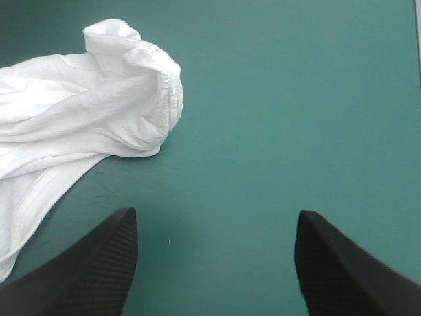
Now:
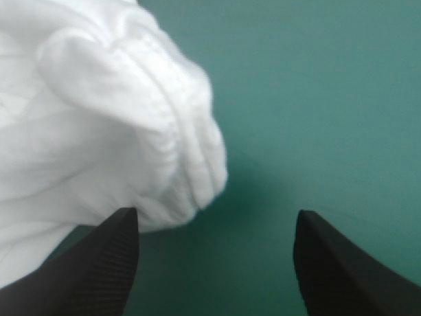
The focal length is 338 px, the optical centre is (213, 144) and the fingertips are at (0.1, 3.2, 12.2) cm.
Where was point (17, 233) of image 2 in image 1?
[71, 157]
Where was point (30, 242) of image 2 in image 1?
[76, 164]
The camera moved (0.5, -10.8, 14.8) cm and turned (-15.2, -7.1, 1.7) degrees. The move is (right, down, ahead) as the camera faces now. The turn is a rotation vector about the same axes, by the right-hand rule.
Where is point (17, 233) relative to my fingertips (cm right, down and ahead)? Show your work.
Match in image 1: (71, 157)
Lens distortion: small
Without the rotation = (71, 157) rotated by (15.2, 7.1, -1.7) degrees = (115, 71)
Parallax in y = 71 - 233 = -162 px
Pixels from centre = 71 - 144 = -73 px
Depth = (focal length * move down - pixels from centre * move ahead) / parallax = (338 * (-10.8) - (-73) * 14.8) / (-162) = (-3650.4 - (-1080.4)) / (-162) = -2570 / (-162) = 15.9 cm
Right of the camera = (x - centre x) * depth / focal length = (17 - 213) * 15.9 / 338 = -9.2 cm
Down from the camera = (y - centre y) * depth / focal length = (233 - 144) * 15.9 / 338 = 4.2 cm
Offset = (right, down, depth) - fingertips = (-9.2, 4.2, 15.9) - (0.1, 3.2, 12.2) = (-9.3, 1.0, 3.7) cm
Between the fingers? no
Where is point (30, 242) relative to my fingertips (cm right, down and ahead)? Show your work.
Match in image 1: (76, 164)
Lens distortion: small
Without the rotation = (76, 164) rotated by (15.2, 7.1, -1.7) degrees = (120, 78)
Parallax in y = 78 - 242 = -164 px
Pixels from centre = 78 - 144 = -66 px
Depth = (focal length * move down - pixels from centre * move ahead) / parallax = (338 * (-10.8) - (-66) * 14.8) / (-164) = (-3650.4 - (-976.8)) / (-164) = -2673.6 / (-164) = 16.3 cm
Right of the camera = (x - centre x) * depth / focal length = (30 - 213) * 16.3 / 338 = -8.8 cm
Down from the camera = (y - centre y) * depth / focal length = (242 - 144) * 16.3 / 338 = 4.7 cm
Offset = (right, down, depth) - fingertips = (-8.8, 4.7, 16.3) - (0.1, 3.2, 12.2) = (-8.9, 1.5, 4.1) cm
Between the fingers? no
